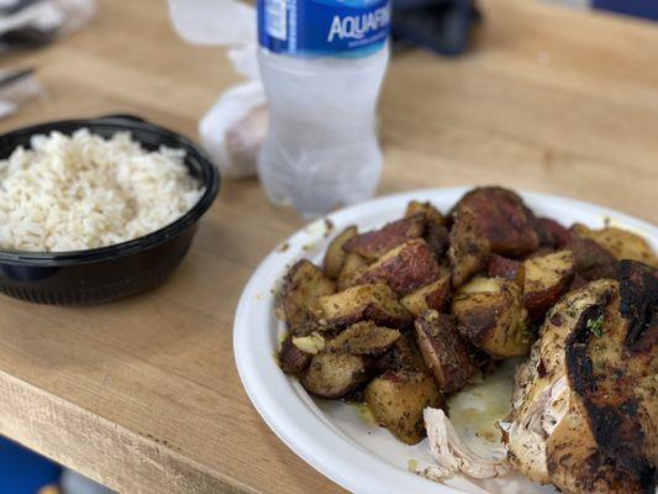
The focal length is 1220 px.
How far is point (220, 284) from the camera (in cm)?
63.6
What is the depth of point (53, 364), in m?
0.578
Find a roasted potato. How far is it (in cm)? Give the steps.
Location: (362, 306)
Edge pixels: (316, 306), (410, 314)
Apparent size = √((410 - 316)² + (314 - 306)²) = 94 px
Actual size ≈ 4.2 cm
Depth = focal length · actual size / apparent size = 1220 · 4.2 / 94 = 54.5 cm
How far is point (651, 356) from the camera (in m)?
0.503
